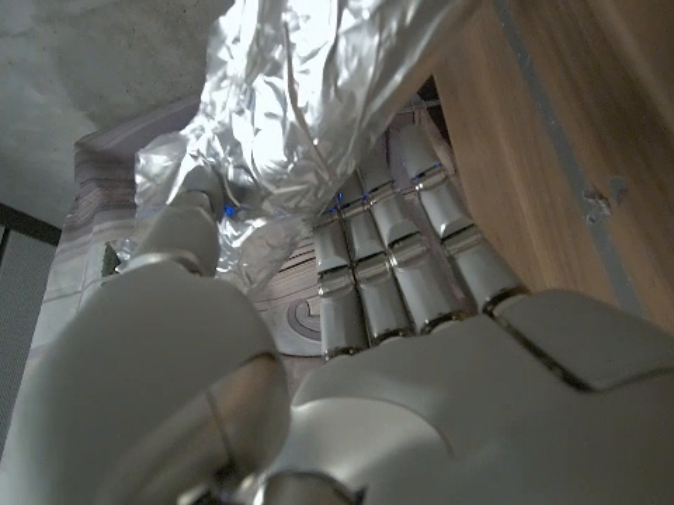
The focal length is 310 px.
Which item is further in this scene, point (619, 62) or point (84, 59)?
point (84, 59)

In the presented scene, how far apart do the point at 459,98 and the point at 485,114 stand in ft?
0.33

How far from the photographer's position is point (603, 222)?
0.715 ft

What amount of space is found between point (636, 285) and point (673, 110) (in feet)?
0.31

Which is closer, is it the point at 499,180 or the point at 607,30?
the point at 607,30

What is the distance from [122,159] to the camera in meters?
0.81

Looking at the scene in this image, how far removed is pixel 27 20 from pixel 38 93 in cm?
20.0

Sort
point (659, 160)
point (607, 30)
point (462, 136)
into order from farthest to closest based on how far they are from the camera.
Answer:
point (462, 136)
point (607, 30)
point (659, 160)

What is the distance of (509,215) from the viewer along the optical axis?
36.7 cm

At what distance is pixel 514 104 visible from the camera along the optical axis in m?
0.32

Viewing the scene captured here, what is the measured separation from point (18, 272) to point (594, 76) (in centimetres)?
169.5

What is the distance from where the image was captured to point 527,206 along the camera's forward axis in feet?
1.06

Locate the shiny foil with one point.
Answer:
[302, 112]

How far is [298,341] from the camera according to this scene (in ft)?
1.71

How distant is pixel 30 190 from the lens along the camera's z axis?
113.4cm

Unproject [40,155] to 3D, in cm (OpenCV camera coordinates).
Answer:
(-93.5, -28.2, 98.9)

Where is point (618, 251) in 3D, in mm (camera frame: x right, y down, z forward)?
(186, 0, 207)

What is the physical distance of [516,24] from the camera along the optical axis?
11.63 inches
